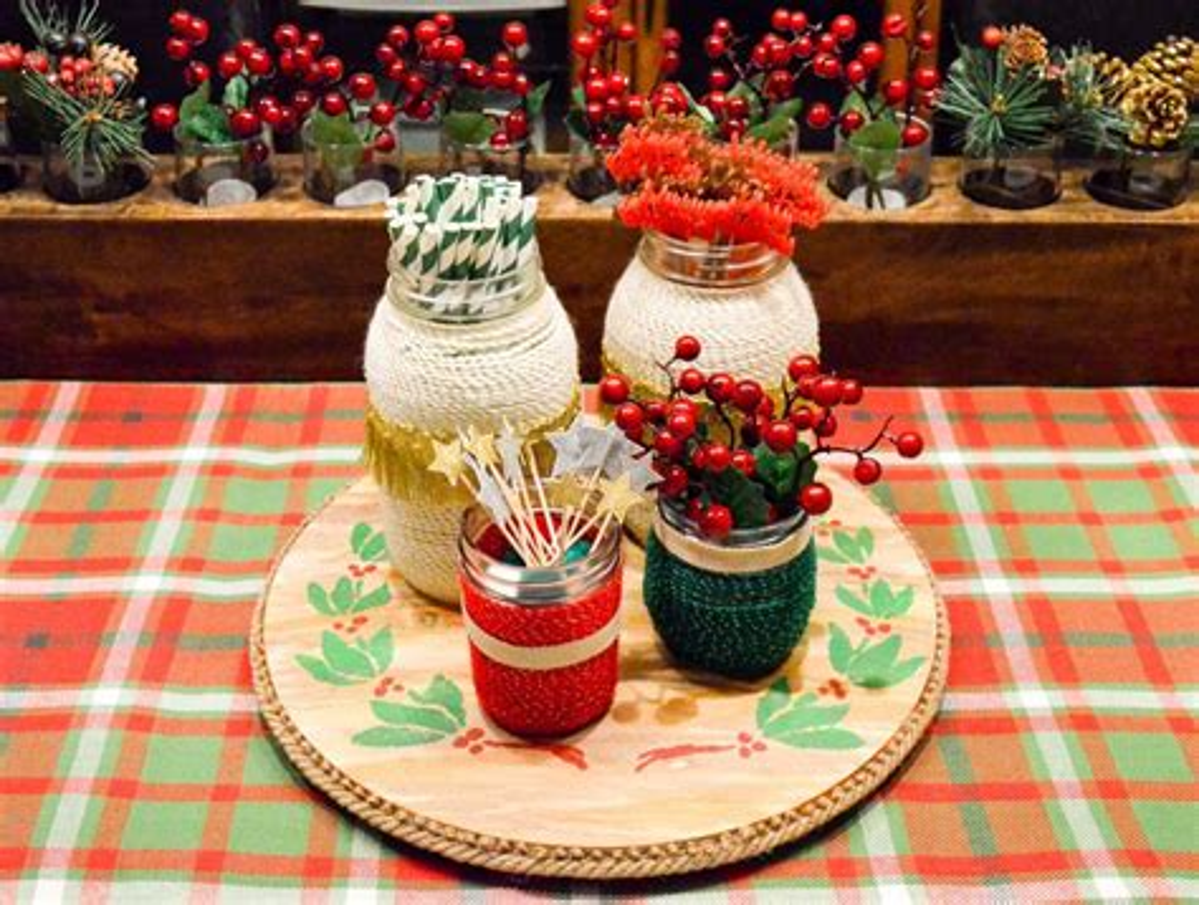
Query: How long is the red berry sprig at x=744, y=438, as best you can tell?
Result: Roughly 5.5 inches.
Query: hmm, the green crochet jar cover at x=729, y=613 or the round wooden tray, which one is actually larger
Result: The round wooden tray is larger.
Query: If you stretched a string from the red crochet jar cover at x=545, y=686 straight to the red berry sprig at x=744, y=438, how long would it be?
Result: About 5.8 inches apart.
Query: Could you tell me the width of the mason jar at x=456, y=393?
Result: My estimate is 3.9 inches.
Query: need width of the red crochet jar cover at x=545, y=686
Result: 3.3 inches, roughly.
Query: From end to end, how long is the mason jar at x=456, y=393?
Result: 6.5 inches.
